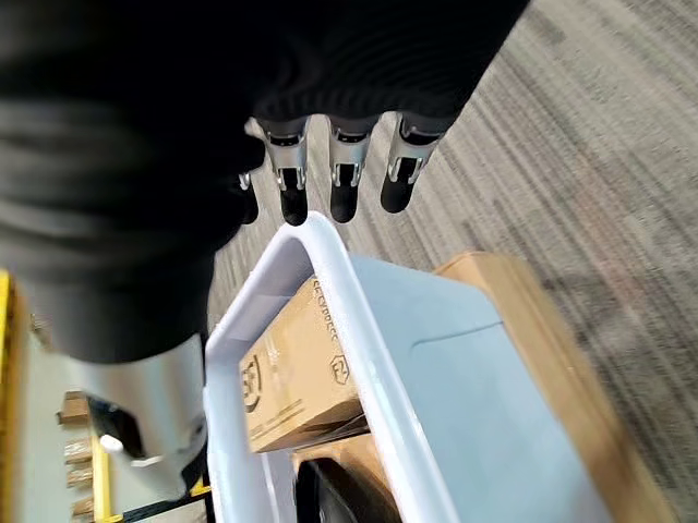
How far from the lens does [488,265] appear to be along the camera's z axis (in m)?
0.431

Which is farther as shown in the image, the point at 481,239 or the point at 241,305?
the point at 481,239

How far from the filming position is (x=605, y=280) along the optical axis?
45.0cm

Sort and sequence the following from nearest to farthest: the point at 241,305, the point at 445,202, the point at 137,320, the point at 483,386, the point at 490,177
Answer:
1. the point at 137,320
2. the point at 483,386
3. the point at 241,305
4. the point at 490,177
5. the point at 445,202

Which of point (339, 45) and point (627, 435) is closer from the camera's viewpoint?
point (339, 45)

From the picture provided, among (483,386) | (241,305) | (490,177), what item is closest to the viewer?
(483,386)

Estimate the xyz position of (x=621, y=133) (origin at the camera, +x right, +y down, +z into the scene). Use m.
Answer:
(0.367, -0.186, 0.437)

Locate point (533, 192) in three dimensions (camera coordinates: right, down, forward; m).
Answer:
(0.297, -0.129, 0.510)

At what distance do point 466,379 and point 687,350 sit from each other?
310 mm

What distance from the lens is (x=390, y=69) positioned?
6.6cm

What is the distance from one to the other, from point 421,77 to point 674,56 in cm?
55.2

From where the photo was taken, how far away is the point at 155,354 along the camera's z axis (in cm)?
6.1

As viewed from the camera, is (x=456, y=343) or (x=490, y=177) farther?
(x=490, y=177)

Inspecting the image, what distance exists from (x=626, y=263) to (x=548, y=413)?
231mm

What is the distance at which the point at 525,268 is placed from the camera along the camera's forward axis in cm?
48.8

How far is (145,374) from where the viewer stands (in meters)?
0.061

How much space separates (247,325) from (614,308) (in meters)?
0.472

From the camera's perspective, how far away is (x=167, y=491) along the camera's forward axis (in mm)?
81

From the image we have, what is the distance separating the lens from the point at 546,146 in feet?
1.633

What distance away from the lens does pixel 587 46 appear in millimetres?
460

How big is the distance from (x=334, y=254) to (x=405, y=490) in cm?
14.8

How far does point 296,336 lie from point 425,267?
1.232 ft

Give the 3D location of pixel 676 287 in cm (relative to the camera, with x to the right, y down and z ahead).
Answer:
(40.4, 0.9, 40.2)
